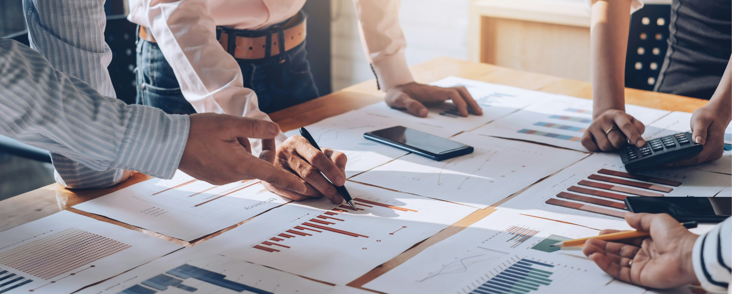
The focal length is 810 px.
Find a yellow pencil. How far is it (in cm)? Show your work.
Position in the image: (613, 236)
Endpoints: (549, 245), (695, 224)
Span in pixels = sqrt((695 - 549)**2 + (245 - 224)**2) = 148 px
Actual span ~ 14.6 cm
Depth = focal length * actual span / span in pixels = 810 * 14.6 / 148 = 79.9 cm
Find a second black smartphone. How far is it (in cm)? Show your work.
Position in the image: (419, 142)
Endpoints: (364, 133), (472, 152)
Span in pixels = sqrt((472 - 364)**2 + (152 - 133)**2) = 110 px
Actual span ~ 15.6 cm
Depth = focal length * actual span / span in pixels = 810 * 15.6 / 110 = 114.9 cm
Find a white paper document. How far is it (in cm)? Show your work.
Position in the image: (337, 233)
Endpoints: (197, 246), (474, 210)
Span in pixels = sqrt((474 - 197)**2 + (246 - 210)**2) = 279 px
Actual span ~ 30.2 cm
Depth = focal length * actual span / span in pixels = 810 * 30.2 / 279 = 87.7 cm
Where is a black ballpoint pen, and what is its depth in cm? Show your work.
Position in the image: (337, 187)
Endpoints: (302, 127), (357, 210)
Span in pixels = sqrt((357 - 302)**2 + (210 - 127)**2) = 100 px
Actual span ~ 11.8 cm
Depth = focal length * actual span / span in pixels = 810 * 11.8 / 100 = 95.6 cm
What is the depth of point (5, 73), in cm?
79.0
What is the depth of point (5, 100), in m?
0.790
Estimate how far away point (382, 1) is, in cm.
145.0
